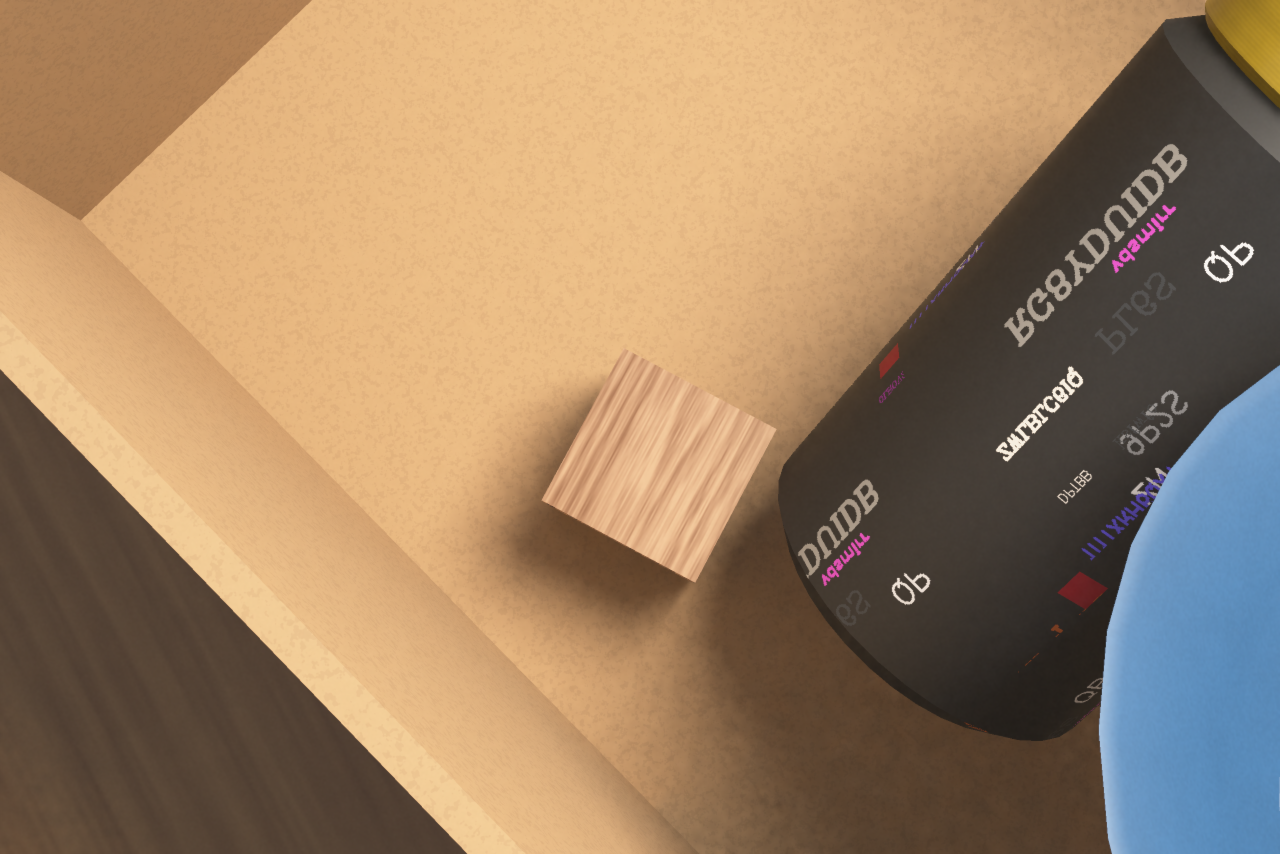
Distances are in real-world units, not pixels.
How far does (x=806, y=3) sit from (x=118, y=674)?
231 millimetres

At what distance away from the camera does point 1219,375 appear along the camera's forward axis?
10.70 inches

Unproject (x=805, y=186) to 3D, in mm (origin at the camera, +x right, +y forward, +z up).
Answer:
(40, 393, 58)

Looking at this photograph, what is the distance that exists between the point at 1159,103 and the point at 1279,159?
0.082ft

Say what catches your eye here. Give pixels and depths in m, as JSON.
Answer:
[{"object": "cube", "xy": [659, 465], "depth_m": 0.350}]

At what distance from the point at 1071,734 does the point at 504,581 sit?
0.138 metres

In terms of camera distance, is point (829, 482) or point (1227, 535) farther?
point (829, 482)

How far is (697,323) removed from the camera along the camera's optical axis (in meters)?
0.390

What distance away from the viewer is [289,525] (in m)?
0.276

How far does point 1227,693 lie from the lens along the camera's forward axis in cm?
24.0

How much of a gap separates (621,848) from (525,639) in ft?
0.334

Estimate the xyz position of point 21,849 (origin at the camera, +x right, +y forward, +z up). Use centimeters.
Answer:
(-14.6, 38.3, -9.9)

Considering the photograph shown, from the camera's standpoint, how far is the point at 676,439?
0.350 meters

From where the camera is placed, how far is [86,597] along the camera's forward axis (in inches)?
15.27

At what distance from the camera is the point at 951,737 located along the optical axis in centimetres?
38.1

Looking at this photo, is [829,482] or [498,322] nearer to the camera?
[829,482]

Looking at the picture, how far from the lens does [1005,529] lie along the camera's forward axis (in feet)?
0.970

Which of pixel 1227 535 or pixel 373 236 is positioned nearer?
pixel 1227 535
